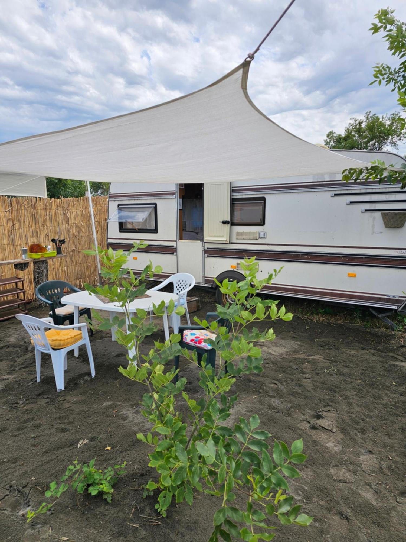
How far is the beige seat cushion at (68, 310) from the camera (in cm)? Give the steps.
Opposite edges: (56, 314), (82, 306)
True span ≈ 34.5 cm
Apparent span = √((82 − 56)² + (314 − 306)²) = 27 px
Focal length ≈ 300 px
Distance from the camera = focal length × true span ÷ apparent span = 300 × 34.5 ÷ 27 = 383.3 cm
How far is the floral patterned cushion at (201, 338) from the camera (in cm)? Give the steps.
Opposite edges: (183, 330), (215, 339)
True span ≈ 31.7 cm
Apparent span = √((215 − 183)² + (339 − 330)²) = 33 px
Distance from the camera = focal length × true span ÷ apparent span = 300 × 31.7 ÷ 33 = 288.2 cm
